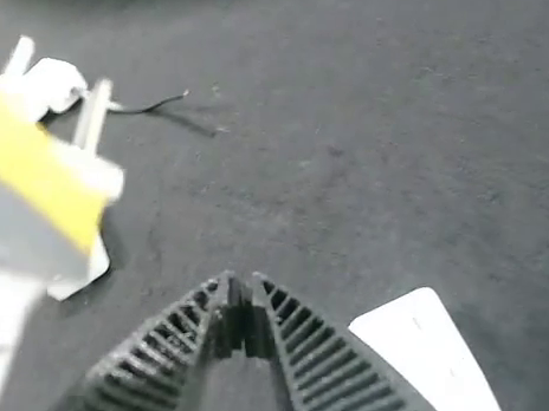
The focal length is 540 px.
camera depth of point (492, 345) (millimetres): 170
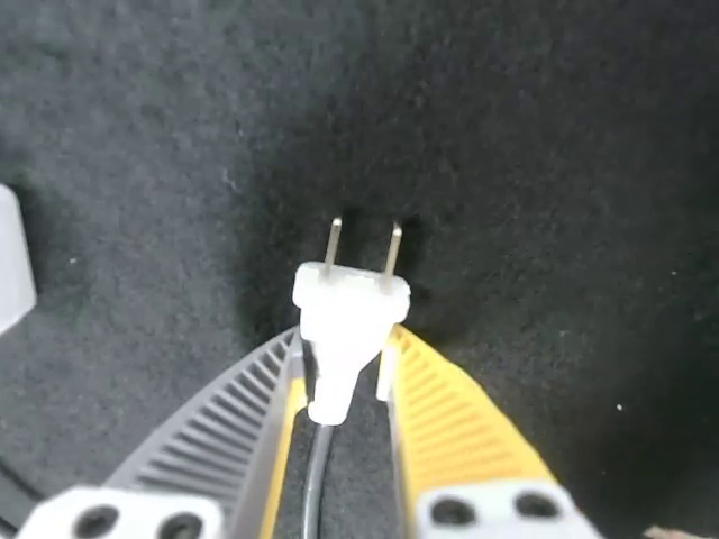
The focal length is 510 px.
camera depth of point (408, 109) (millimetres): 95
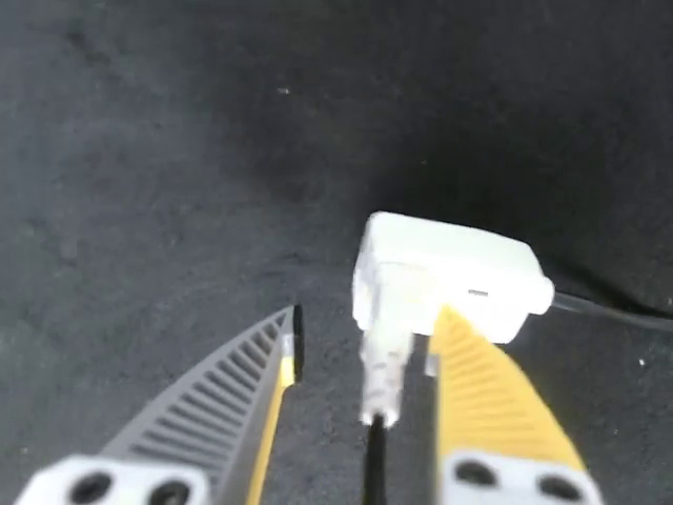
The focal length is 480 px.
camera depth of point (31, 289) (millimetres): 150
